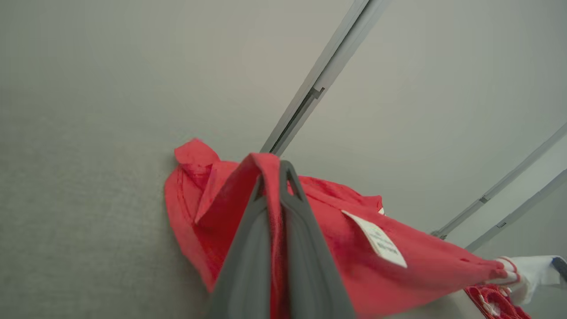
depth excess of the spot at pixel (385, 157) over the spot at pixel (101, 305): 25 inches
range to the spot at pixel (314, 18): 19 inches
the spot at pixel (308, 122) camera distance: 25 inches
nearer of the spot at pixel (523, 139) and the spot at pixel (443, 143): The spot at pixel (443, 143)
camera depth of the spot at pixel (497, 166): 39 inches
3D distance between the spot at pixel (308, 122) and the spot at pixel (443, 143): 22 inches
